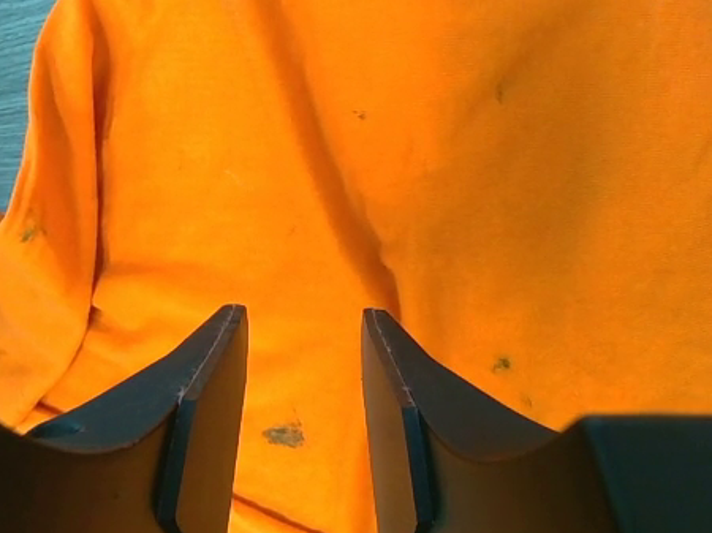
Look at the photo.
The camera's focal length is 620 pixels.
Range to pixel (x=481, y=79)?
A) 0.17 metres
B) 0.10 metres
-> A
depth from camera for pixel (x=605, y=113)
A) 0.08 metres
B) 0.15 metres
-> B
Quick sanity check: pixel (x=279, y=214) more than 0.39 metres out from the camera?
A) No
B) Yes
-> A
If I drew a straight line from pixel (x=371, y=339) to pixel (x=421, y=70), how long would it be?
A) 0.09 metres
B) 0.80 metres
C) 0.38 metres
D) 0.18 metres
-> A
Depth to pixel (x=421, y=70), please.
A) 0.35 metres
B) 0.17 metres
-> B
